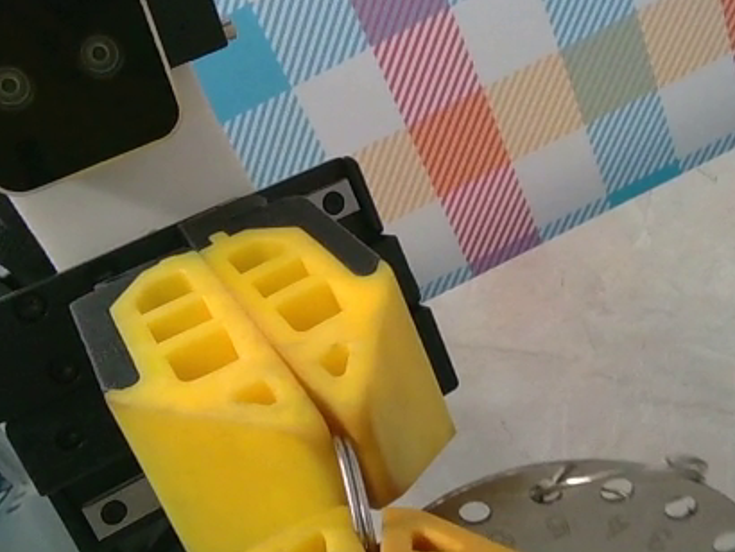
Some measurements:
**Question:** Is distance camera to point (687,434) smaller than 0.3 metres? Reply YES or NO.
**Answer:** NO

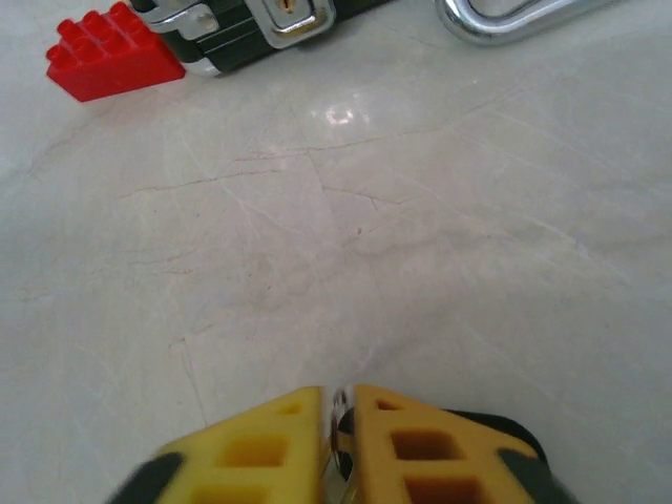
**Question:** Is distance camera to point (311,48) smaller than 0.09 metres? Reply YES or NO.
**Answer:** NO

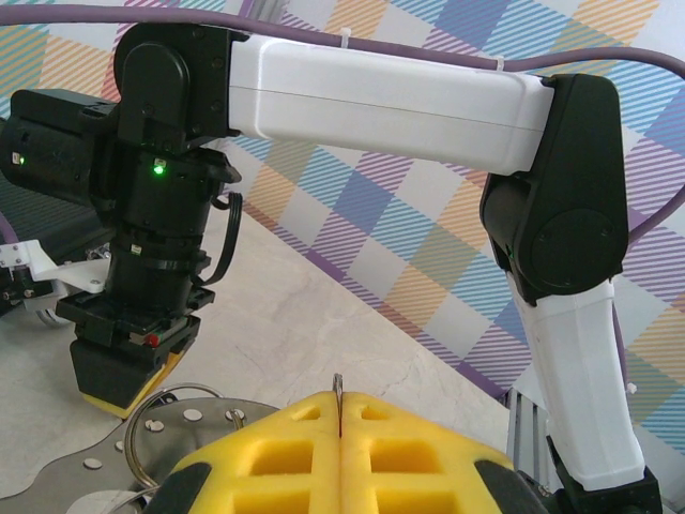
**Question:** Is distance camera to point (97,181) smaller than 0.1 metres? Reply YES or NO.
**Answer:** NO

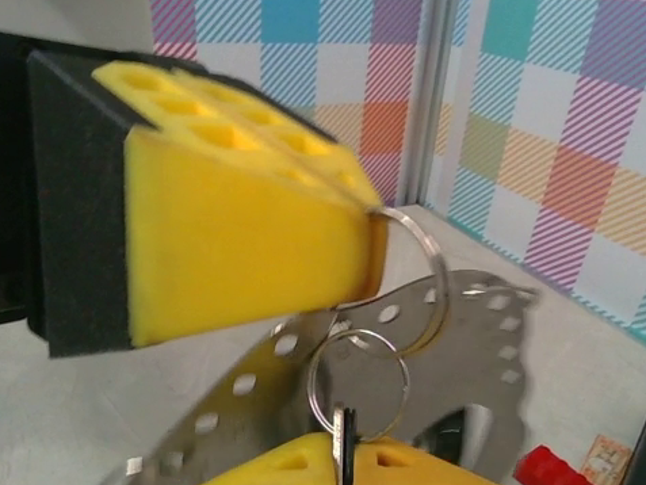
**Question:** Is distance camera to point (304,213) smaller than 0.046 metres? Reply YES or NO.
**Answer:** NO

